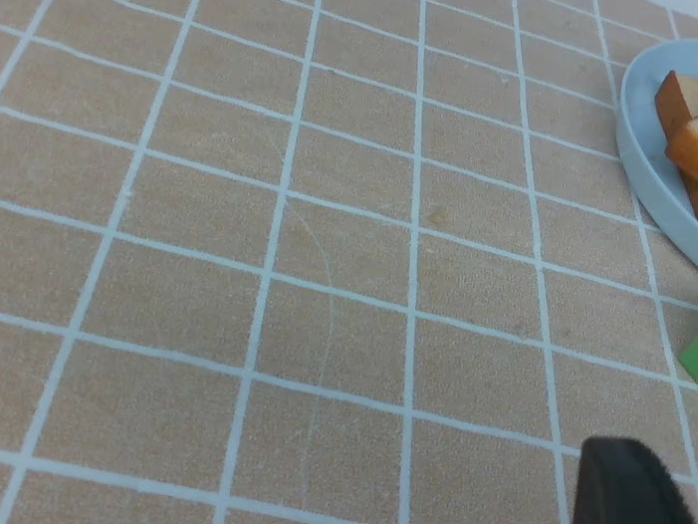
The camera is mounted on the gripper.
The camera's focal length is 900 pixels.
Operator: Tell which is farther away: the spot at pixel [550, 45] or the spot at pixel [100, 304].
[A] the spot at pixel [100, 304]
[B] the spot at pixel [550, 45]
Robot: [B]
Operator: Distance between the spot at pixel [630, 135] and the spot at pixel [21, 410] please
[A] 18.6 inches
[B] 5.4 inches
[C] 10.1 inches
[D] 34.2 inches
Robot: [C]
Operator: Pick the nearer of the spot at pixel [21, 410] and the spot at pixel [630, 135].
[A] the spot at pixel [21, 410]
[B] the spot at pixel [630, 135]
Robot: [A]
Operator: How far do you reckon the spot at pixel [100, 304] is from the spot at pixel [550, 45]?
[A] 2.3 inches
[B] 5.0 inches
[C] 10.7 inches
[D] 22.7 inches
Robot: [C]
Operator: distance camera the spot at pixel [452, 260]
[A] 12.2 inches
[B] 5.6 inches
[C] 26.7 inches
[D] 2.6 inches
Robot: [A]
Operator: Is the spot at pixel [561, 205] less than 9 inches away from where the picture was taken?
[A] Yes
[B] No
Robot: [B]
Operator: does the camera sit more than 20 inches from the spot at pixel [400, 393]
[A] No
[B] Yes
Robot: [A]
Operator: Quick check: how far is the spot at pixel [400, 393] from the spot at pixel [561, 205]?
[A] 5.0 inches
[B] 3.2 inches
Robot: [A]
